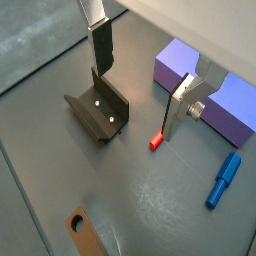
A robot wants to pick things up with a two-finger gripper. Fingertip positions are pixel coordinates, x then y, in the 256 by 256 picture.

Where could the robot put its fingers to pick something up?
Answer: [[211, 171], [233, 192]]

